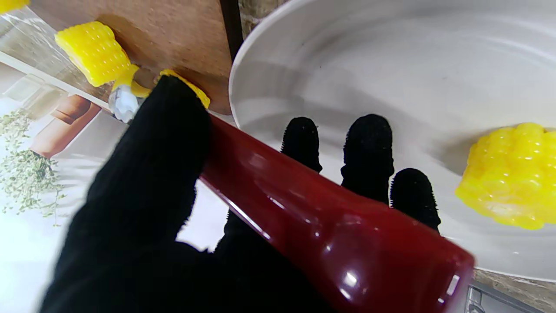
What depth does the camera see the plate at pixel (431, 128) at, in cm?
13.9 centimetres
